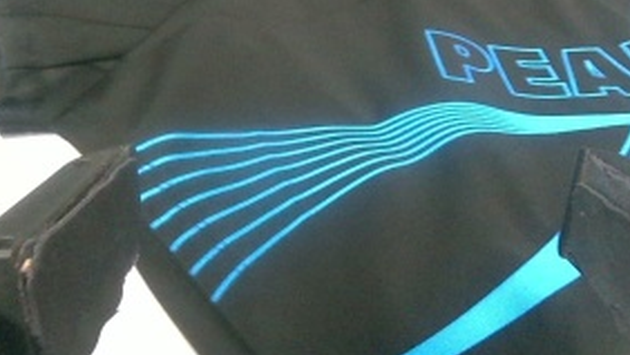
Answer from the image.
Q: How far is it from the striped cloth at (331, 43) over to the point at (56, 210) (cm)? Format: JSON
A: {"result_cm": 17.9}
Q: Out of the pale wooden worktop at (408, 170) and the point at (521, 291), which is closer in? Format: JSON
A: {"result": null}
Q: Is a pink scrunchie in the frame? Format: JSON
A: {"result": false}
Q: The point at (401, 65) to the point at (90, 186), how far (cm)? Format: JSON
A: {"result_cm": 16.9}
